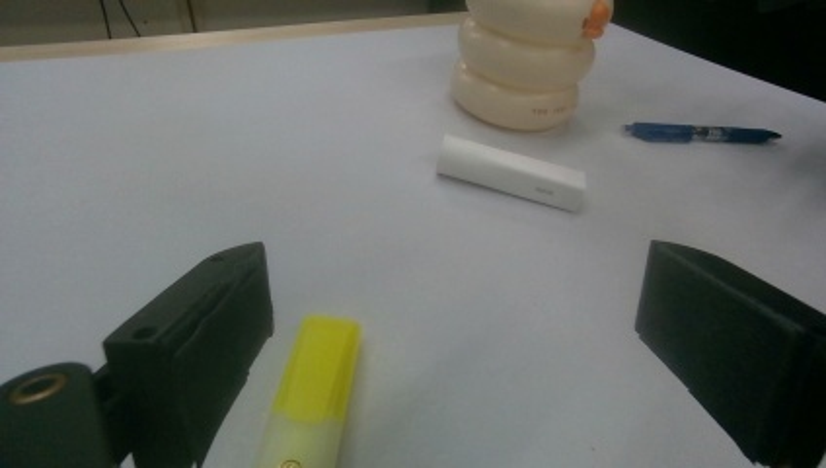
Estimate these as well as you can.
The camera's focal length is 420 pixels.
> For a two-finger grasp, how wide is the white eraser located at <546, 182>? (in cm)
2.2 cm
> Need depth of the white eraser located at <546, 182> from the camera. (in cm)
24.8 cm
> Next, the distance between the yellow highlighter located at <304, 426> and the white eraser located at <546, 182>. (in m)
0.185 m
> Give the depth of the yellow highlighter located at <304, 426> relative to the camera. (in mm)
133 mm
